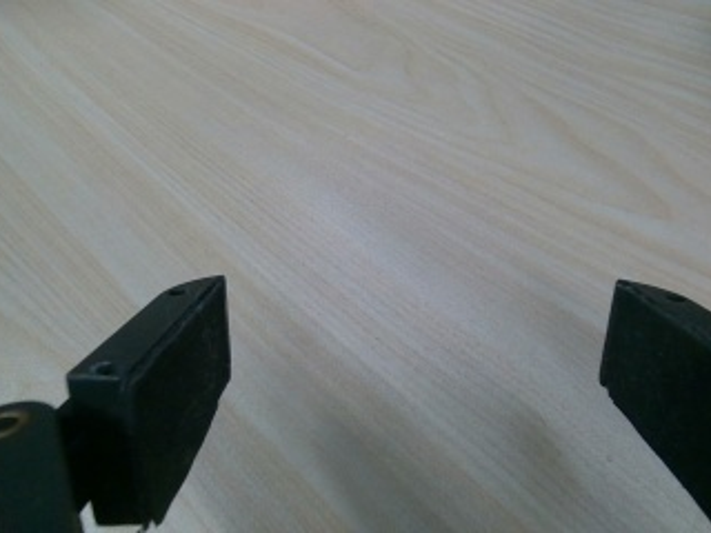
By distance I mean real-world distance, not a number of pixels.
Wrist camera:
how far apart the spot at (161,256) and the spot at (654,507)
6.0 inches
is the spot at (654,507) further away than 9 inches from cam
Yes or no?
No
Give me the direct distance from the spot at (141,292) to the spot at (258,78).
4.1 inches
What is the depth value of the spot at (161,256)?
6.2 inches
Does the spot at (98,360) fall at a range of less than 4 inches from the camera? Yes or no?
Yes
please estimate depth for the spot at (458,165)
6.6 inches
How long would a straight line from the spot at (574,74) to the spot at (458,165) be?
2.7 inches
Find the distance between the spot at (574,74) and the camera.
7.4 inches
